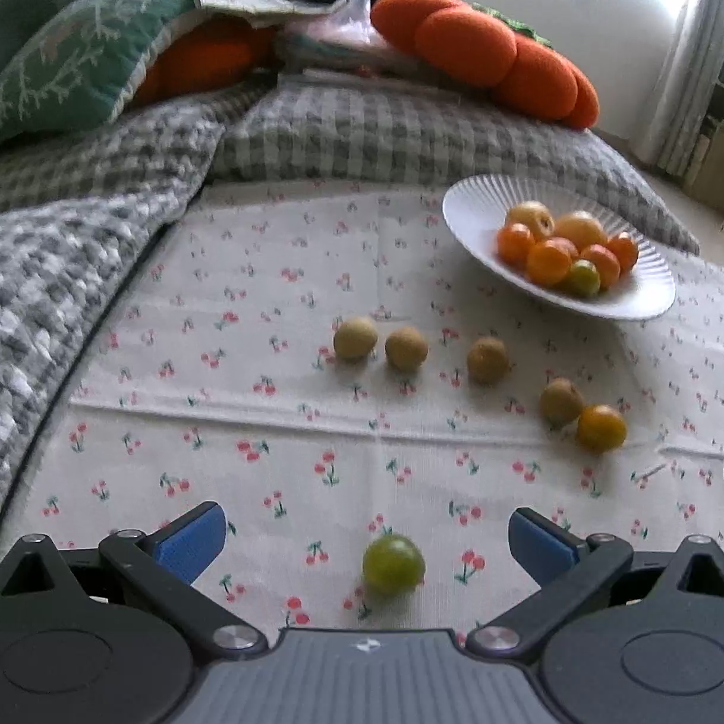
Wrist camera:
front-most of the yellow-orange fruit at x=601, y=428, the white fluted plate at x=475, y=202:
yellow-orange fruit
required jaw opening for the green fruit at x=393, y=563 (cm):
2.8
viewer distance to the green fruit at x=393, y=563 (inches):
7.3
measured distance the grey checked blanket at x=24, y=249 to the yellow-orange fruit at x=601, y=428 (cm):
42.0
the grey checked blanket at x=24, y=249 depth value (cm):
24.4
